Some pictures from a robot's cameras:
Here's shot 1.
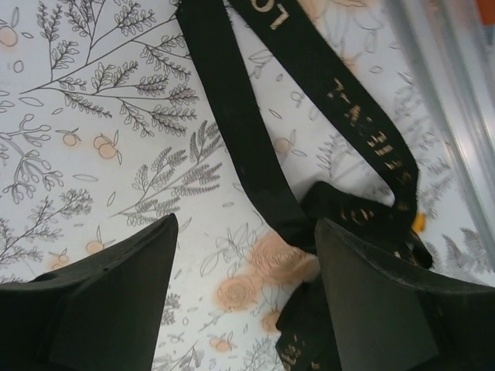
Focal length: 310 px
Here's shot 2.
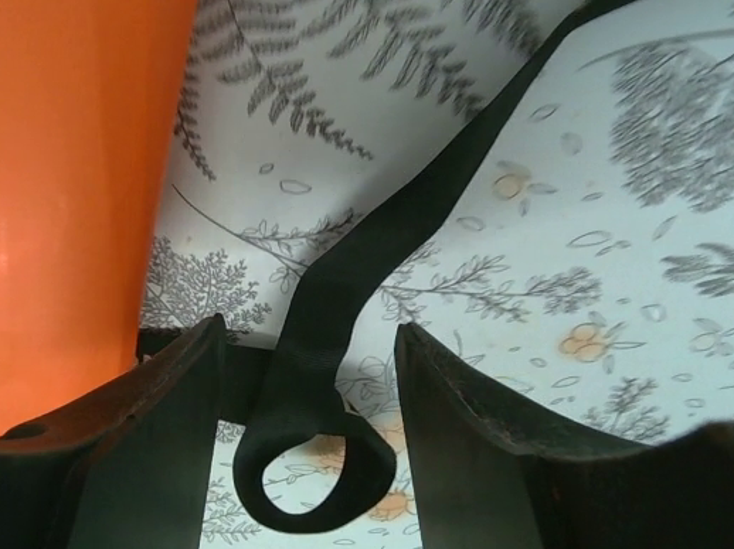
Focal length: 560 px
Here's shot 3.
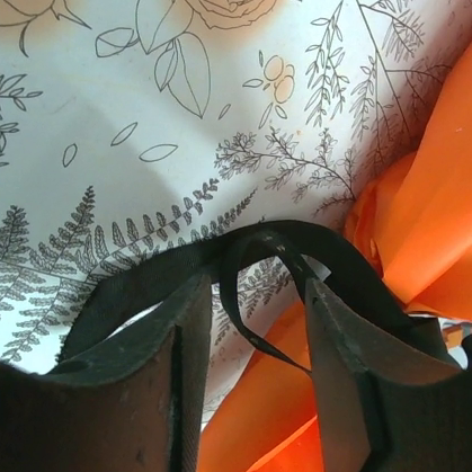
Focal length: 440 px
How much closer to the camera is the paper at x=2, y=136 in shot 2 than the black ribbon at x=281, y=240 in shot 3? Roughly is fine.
5cm

